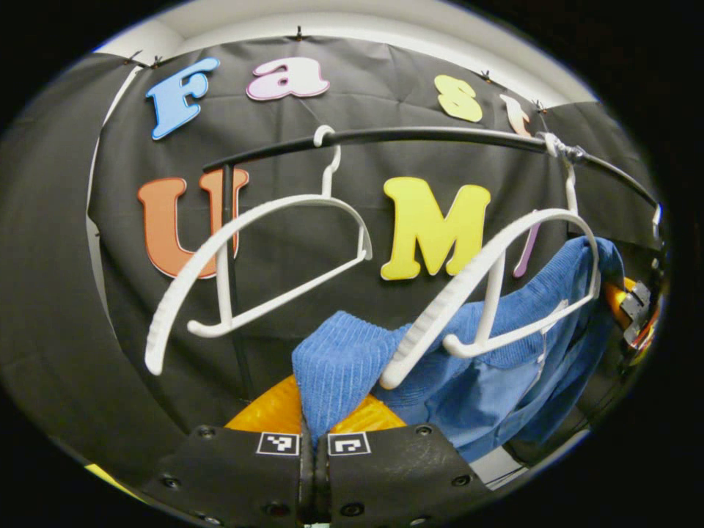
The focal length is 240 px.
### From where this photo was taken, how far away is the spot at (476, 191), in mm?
Maybe 581 millimetres.

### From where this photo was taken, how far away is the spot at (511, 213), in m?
Maybe 0.636 metres.

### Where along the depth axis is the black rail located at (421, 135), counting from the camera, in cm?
Looks like 17.2 centimetres.

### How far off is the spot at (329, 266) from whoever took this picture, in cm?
Its depth is about 54.3 centimetres.

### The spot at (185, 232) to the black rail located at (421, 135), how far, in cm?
approx 52.1 centimetres

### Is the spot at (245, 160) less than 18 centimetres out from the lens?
No

